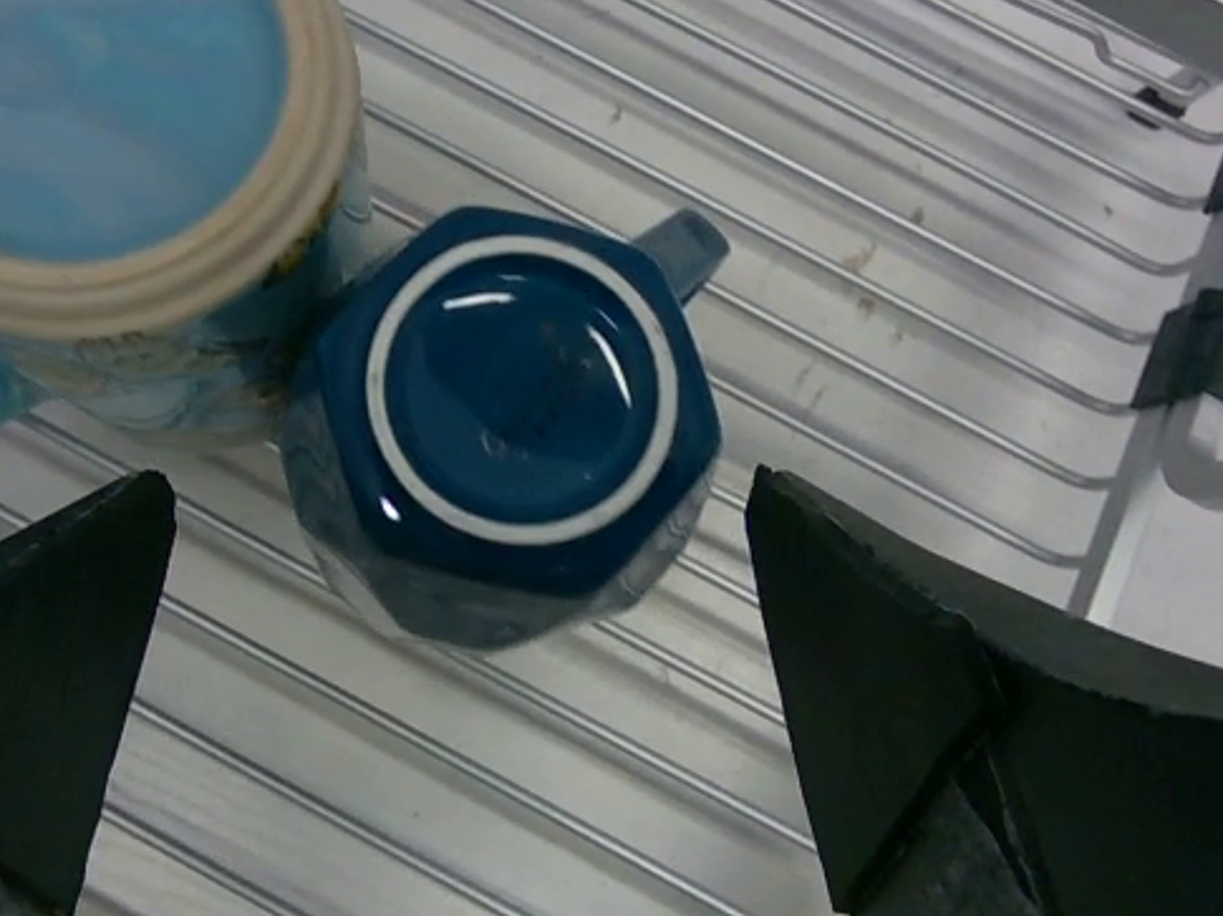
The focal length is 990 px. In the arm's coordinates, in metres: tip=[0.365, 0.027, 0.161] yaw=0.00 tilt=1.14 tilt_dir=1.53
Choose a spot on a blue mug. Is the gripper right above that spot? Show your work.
Blue mug: pixel (498, 435)
Where the gripper would land: (450, 548)
Offset right in the image ≈ 0.006 m
Offset up in the image ≈ 0.015 m
Image right, in the arm's axes = (cos(yaw), sin(yaw)) = (cos(0.00), sin(0.00)) = (1.000, 0.000)
Image up, in the arm's axes = (-sin(yaw), cos(yaw)) = (0.000, 1.000)
Move = offset right × image right + offset up × image up = 0.006 × (1.000, 0.000) + 0.015 × (0.000, 1.000) = (0.006, 0.015) m
Goal = tip + move = (0.365, 0.027) + (0.006, 0.015) = (0.371, 0.042) m
Length of the move = √(0.006² + 0.015²) = 0.016 m
Lined up (within 0.02 m)? 0.016 < 0.02, so yes
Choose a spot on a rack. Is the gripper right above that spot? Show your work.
Rack: pixel (626, 11)
Where the gripper would land: (450, 548)
Offset right in the image ≈ 0.063 m
Offset up in the image ≈ 0.202 m
Image right, in the arm's axes = (cos(yaw), sin(yaw)) = (cos(0.00), sin(0.00)) = (1.000, 0.000)
Image up, in the arm's axes = (-sin(yaw), cos(yaw)) = (0.000, 1.000)
Move = offset right × image right + offset up × image up = 0.063 × (1.000, 0.000) + 0.202 × (0.000, 1.000) = (0.063, 0.202) m
Goal = tip + move = (0.365, 0.027) + (0.063, 0.202) = (0.428, 0.229) m
Length of the move = √(0.063² + 0.202²) = 0.212 m
Lined up (within 0.02 m)? 0.212 ≥ 0.02, so no
